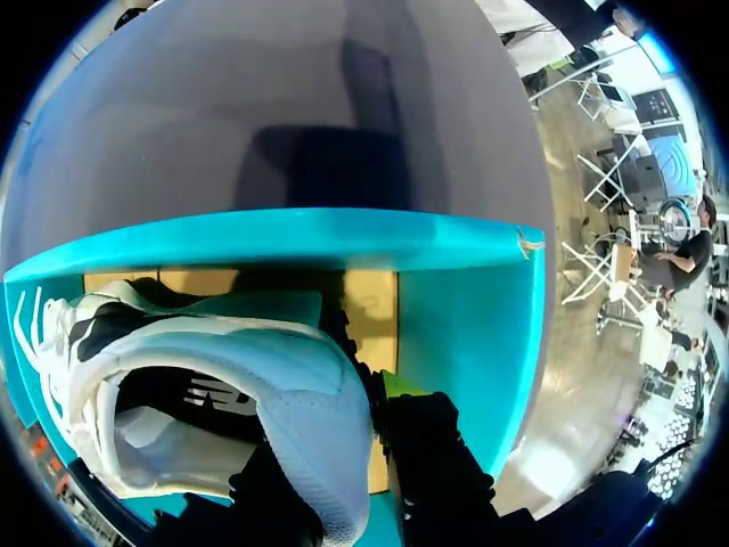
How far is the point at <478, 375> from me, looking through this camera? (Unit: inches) I'd say 3.6 in.
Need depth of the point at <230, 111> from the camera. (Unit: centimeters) The depth is 16.1 cm.
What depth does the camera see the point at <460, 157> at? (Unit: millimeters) 207 mm.
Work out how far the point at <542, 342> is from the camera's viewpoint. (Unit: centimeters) The depth is 25.1 cm.
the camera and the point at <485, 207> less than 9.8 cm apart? Nope.
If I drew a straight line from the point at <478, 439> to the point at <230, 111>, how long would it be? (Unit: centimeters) Close to 30.5 cm.
